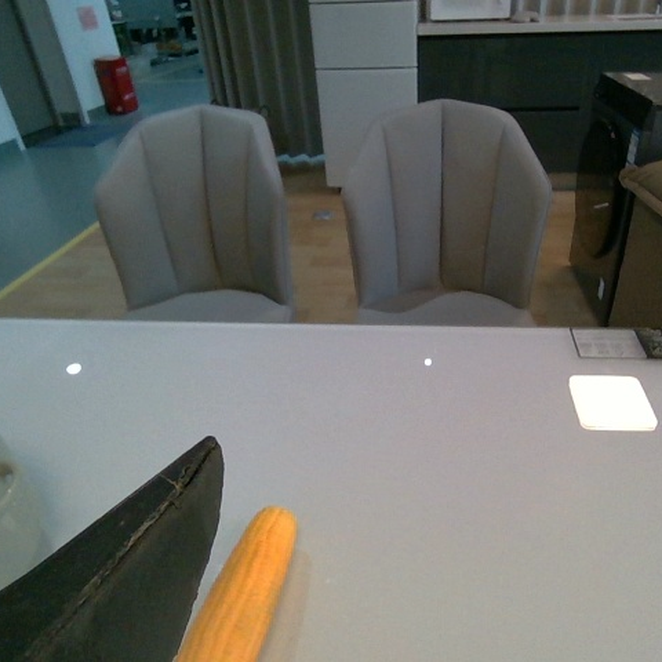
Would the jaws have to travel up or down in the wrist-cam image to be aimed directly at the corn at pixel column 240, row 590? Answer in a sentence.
Go down.
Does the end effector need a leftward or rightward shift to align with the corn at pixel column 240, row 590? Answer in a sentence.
For the corn at pixel column 240, row 590, it's left.
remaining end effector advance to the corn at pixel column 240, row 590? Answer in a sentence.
I'd say 0.170 m.
